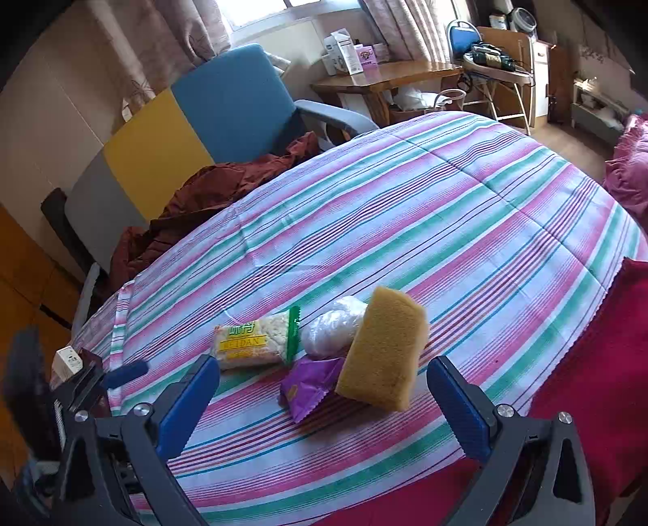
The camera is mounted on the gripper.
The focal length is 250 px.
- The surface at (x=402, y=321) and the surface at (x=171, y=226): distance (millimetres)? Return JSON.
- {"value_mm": 585}
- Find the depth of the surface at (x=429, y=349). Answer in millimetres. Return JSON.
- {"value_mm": 193}
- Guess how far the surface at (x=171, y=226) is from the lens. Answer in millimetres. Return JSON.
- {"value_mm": 525}
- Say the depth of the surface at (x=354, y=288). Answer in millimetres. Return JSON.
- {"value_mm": 253}
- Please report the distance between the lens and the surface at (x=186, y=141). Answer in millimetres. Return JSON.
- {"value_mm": 727}
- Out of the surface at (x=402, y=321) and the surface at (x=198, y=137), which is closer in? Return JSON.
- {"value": "surface at (x=402, y=321)"}
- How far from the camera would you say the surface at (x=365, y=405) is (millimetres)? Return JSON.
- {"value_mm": 185}
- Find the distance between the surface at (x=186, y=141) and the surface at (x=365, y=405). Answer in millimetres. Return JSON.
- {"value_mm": 999}
